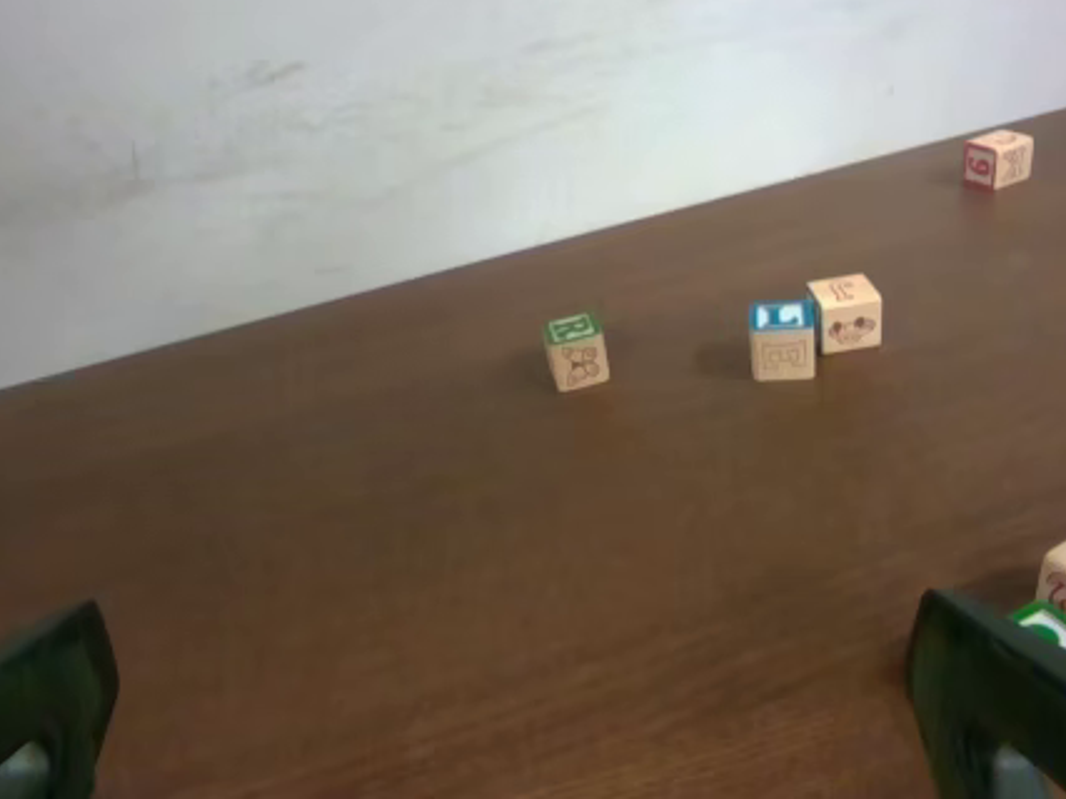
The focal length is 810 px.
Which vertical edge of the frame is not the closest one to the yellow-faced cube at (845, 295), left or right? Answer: Left
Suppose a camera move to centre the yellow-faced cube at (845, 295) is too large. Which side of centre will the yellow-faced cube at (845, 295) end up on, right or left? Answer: Left
